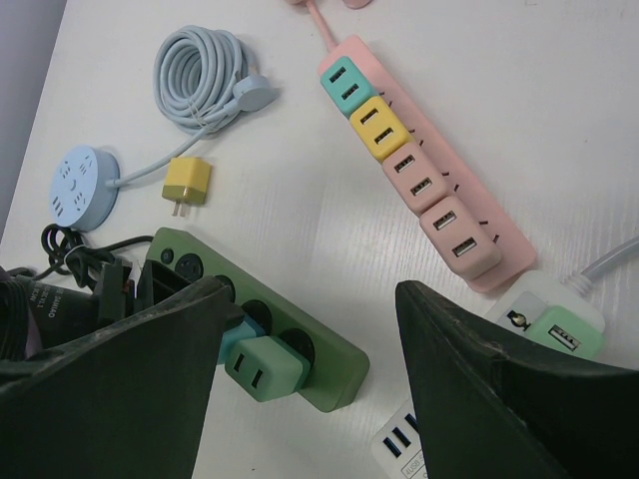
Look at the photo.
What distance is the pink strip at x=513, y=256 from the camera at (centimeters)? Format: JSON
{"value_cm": 23.2}
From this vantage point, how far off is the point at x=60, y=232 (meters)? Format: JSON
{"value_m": 0.533}
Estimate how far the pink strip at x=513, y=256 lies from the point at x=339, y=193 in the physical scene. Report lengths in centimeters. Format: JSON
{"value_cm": 14.9}
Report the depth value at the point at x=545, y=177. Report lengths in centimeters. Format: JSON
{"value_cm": 25.8}
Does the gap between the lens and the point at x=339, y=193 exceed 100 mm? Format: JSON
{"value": true}
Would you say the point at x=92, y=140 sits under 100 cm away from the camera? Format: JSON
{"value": true}
